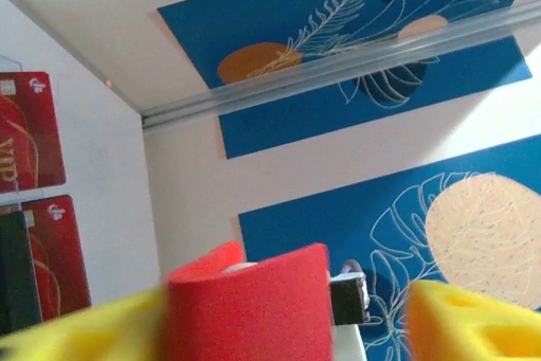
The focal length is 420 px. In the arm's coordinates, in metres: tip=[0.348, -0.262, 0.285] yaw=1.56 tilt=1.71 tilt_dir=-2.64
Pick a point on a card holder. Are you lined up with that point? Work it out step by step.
Card holder: at (8, 132)
Going straight down, the gripper lands: left of the picture
Gap right in the picture ≈ -0.114 m (measured in the arm's xy plane; from this camera angle, the point appears right of the landing spot)
Gap up in the picture ≈ 0.178 m
Picture right, in the arm's axes = (cos(yaw), sin(yaw)) = (cos(1.56), sin(1.56)) = (0.011, 1.000)
Picture up, in the arm's axes = (-sin(yaw), cos(yaw)) = (-1.000, 0.011)
Move = gap right · picture right + gap up · picture up = -0.114 · (0.011, 1.000) + 0.178 · (-1.000, 0.011) = (-0.179, -0.112) m
New position = tip + move = (0.348, -0.262) + (-0.179, -0.112) = (0.169, -0.374) m
Length of the move = √((-0.179)² + (-0.112)²) = 0.211 m
Lined up (within 0.02 m)? 0.211 ≥ 0.02, so no
